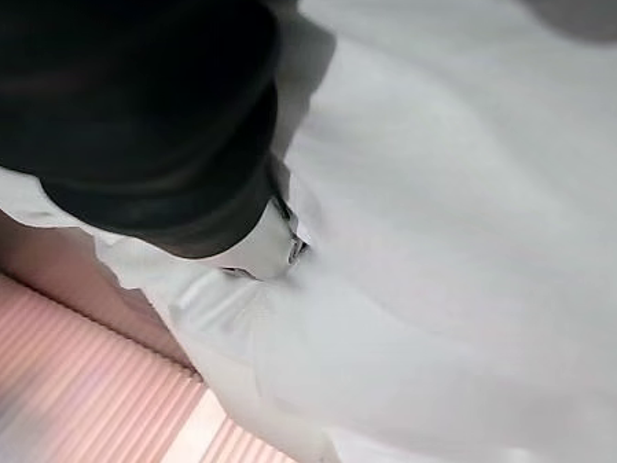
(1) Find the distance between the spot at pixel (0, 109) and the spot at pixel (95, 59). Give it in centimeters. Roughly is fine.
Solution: Straight line: 3 cm.
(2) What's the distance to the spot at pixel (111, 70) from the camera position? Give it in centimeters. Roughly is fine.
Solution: I'd say 11 cm.
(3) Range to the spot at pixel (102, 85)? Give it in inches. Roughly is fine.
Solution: 4 in.
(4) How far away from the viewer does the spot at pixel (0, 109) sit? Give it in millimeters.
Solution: The camera is 118 mm from the spot at pixel (0, 109).
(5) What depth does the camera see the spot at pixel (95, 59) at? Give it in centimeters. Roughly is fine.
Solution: I'd say 11 cm.
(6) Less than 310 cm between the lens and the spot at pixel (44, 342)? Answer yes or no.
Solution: Yes.
